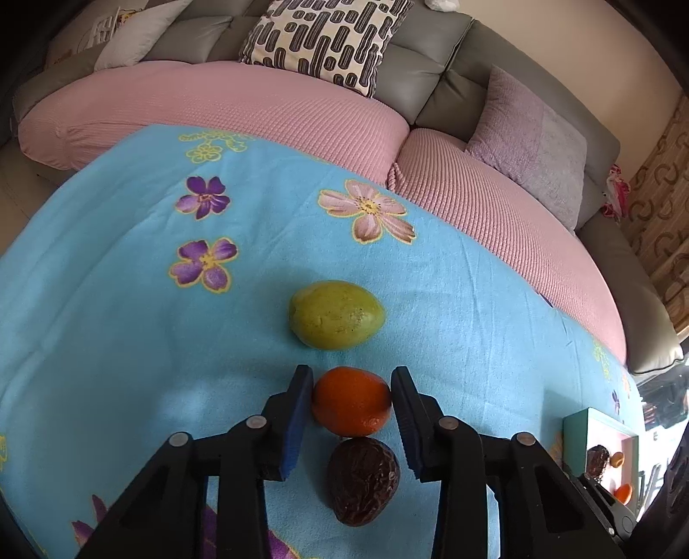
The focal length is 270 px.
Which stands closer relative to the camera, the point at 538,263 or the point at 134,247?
the point at 134,247

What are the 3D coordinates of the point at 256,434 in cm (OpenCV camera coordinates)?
(-2.9, 4.1, 7.1)

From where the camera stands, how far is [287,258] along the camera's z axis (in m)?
0.164

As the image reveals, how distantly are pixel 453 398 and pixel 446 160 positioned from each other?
1.428ft

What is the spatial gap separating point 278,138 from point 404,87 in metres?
0.567

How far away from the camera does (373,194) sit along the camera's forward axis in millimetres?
235

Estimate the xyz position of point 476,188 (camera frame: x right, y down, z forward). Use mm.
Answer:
(211, -190, 374)

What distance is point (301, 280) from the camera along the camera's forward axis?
160mm

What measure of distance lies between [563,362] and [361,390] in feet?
0.886

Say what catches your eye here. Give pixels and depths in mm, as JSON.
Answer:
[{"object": "wrinkled date", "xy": [363, 480], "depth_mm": 92}, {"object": "green mango-like fruit", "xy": [336, 314], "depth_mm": 128}, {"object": "orange", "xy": [352, 400], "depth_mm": 108}]

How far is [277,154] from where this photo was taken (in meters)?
0.217

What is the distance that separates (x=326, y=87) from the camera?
440 millimetres

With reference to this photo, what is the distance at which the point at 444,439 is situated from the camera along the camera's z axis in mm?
71

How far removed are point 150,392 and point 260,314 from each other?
7.4cm

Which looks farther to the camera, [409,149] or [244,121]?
[409,149]

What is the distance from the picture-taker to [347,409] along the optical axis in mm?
107

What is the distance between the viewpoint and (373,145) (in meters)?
0.358

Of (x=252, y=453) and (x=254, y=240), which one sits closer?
(x=252, y=453)
